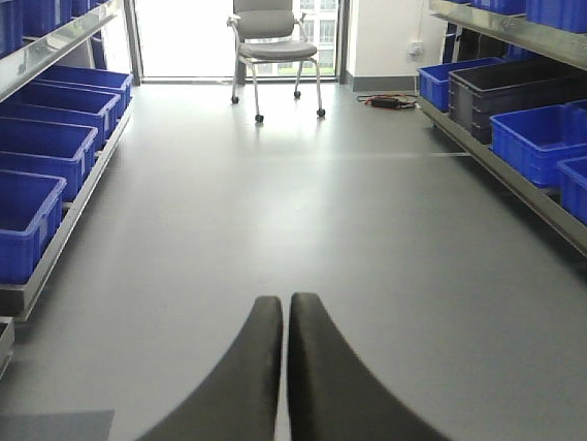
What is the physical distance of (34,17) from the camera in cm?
149.6

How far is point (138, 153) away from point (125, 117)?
8.49 inches

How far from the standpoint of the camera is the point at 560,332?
150.8 centimetres

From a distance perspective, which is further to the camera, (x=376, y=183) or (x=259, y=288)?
(x=376, y=183)

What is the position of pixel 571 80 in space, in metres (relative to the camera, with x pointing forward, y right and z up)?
(2.189, 1.185, 0.601)

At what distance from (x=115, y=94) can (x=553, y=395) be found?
212.8 centimetres

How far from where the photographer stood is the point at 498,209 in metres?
2.161

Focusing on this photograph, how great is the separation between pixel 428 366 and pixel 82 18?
1737mm

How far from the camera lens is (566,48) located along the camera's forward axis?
166.5 centimetres

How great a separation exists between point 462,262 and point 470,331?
354 mm

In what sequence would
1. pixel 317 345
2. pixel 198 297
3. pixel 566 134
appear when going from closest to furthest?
1. pixel 317 345
2. pixel 198 297
3. pixel 566 134

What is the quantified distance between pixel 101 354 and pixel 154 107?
2.398 m

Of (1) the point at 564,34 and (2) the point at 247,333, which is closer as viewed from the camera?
(2) the point at 247,333

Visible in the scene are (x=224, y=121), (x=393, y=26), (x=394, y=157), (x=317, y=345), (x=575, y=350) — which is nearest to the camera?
(x=317, y=345)

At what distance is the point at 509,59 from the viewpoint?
101.40 inches

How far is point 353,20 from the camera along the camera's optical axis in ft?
12.504

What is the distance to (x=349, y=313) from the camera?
159.8 cm

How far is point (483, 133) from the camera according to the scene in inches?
90.52

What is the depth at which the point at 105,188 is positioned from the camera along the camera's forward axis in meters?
2.386

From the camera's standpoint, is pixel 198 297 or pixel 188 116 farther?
pixel 188 116

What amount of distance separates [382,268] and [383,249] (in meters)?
0.119

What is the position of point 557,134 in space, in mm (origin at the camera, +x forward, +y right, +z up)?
(2169, 1114, 363)

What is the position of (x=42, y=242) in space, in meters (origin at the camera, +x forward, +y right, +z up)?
(1.449, -0.709, -0.061)
